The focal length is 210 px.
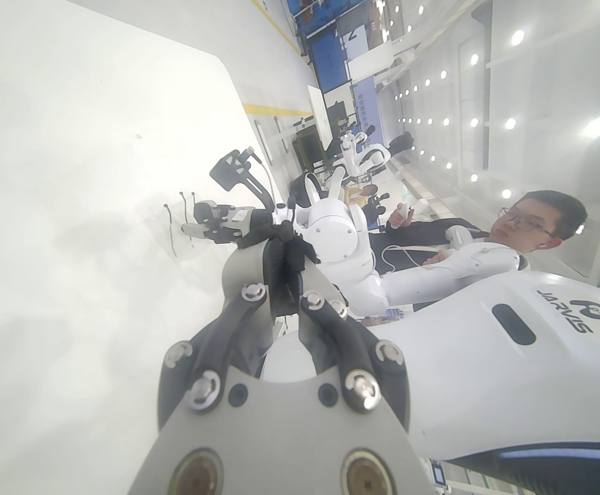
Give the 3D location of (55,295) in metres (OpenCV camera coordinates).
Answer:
(-0.258, 0.054, 0.231)

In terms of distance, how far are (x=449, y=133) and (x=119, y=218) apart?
6719mm

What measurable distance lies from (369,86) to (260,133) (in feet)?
15.239

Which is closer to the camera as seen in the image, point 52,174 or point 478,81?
point 52,174

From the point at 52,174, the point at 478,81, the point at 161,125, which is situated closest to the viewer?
the point at 52,174

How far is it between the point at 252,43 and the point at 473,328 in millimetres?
3684

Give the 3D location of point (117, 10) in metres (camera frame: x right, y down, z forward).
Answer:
(-0.910, -1.253, 1.111)

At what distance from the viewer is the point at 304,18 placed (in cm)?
456.4

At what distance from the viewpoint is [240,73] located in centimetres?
223.0

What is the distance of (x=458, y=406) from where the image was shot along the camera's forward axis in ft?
0.944

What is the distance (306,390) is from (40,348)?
1.008ft

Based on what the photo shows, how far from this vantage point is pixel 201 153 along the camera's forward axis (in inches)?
19.41

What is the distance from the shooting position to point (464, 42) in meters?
4.216

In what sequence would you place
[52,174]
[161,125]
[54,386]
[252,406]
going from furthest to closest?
[161,125] → [52,174] → [54,386] → [252,406]

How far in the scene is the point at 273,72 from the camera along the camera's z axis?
318.4cm

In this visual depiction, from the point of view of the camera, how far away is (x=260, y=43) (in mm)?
2937

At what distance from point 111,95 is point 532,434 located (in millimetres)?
729

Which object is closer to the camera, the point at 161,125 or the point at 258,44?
the point at 161,125

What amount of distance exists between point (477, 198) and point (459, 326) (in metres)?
5.867

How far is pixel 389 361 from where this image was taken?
6.9 centimetres

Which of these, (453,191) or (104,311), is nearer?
(104,311)

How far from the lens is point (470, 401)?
280 mm

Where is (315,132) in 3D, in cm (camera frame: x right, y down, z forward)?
(38.1, -159.3, 293.2)
